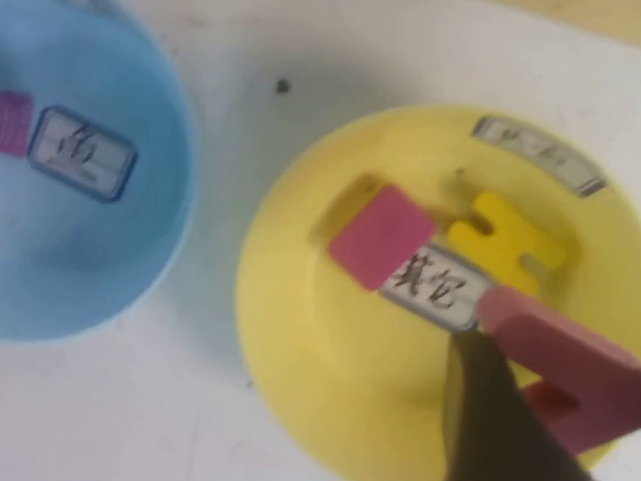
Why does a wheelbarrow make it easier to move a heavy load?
Its wheel carries much of the weight and its long handles give leverage.
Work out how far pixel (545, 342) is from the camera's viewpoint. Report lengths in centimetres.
about 11.6 centimetres
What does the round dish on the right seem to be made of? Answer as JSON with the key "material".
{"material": "plastic"}
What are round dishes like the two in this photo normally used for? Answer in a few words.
Holding food or small items
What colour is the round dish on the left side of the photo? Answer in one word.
Blue
